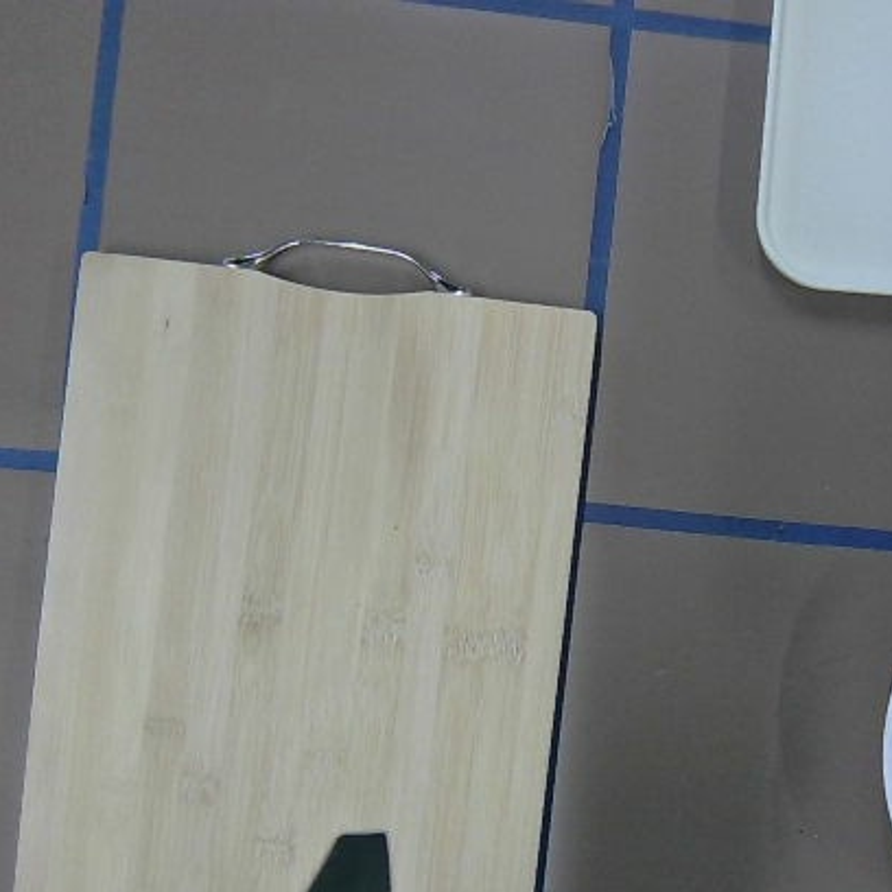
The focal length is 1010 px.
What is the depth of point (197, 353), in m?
0.478
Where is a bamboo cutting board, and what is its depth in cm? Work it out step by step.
Pixel: (315, 519)
Opposite edges: (45, 604), (558, 661)
Span in pixels = √((558 − 45)² + (661 − 604)²) = 516 px
Actual span ≈ 24.3 cm
Distance from the camera = focal length × actual span ÷ span in pixels = 1010 × 24.3 ÷ 516 = 47.6 cm
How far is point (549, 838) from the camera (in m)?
0.492
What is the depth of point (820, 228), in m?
0.487
